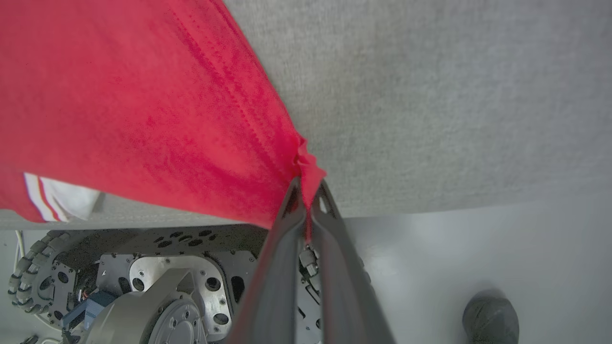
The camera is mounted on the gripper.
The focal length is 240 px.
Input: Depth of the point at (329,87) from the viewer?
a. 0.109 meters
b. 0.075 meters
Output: a
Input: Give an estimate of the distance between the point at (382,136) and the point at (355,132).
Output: 0.014 meters.
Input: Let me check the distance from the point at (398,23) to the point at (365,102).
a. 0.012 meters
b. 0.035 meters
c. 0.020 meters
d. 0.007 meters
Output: b
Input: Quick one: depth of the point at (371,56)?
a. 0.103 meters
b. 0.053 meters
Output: a
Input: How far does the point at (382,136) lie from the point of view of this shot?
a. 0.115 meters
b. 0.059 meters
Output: a
